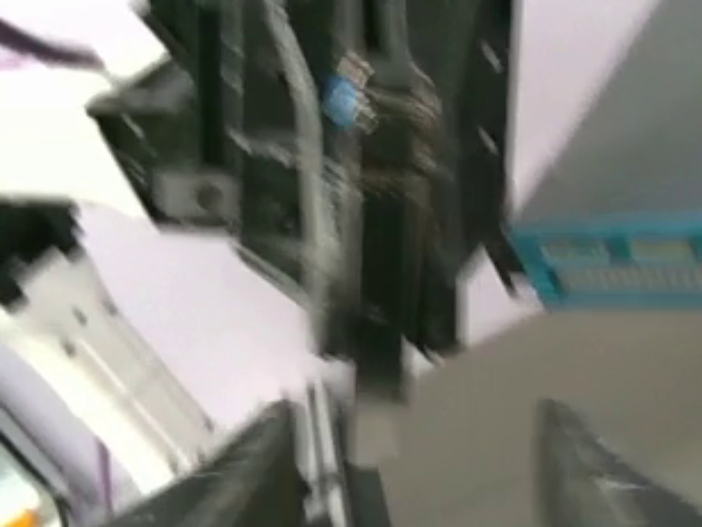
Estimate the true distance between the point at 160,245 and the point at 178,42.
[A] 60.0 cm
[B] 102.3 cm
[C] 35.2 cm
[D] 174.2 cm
[A] 60.0 cm
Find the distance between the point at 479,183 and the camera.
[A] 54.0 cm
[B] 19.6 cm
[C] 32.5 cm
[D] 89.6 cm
[B] 19.6 cm
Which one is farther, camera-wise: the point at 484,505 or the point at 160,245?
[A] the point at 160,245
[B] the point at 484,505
[A] the point at 160,245
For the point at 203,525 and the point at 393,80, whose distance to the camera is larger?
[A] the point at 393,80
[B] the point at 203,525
[A] the point at 393,80
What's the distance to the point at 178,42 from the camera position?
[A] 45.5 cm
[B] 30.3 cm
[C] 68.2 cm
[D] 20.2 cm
[B] 30.3 cm
